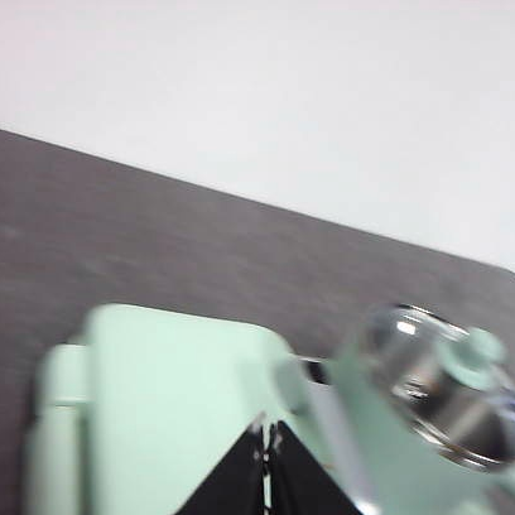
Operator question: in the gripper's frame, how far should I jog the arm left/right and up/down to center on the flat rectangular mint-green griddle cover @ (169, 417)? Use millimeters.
Left by 62 millimeters, then down by 122 millimeters.

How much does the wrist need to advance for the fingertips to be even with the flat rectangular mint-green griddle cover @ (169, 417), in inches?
8.1 inches.

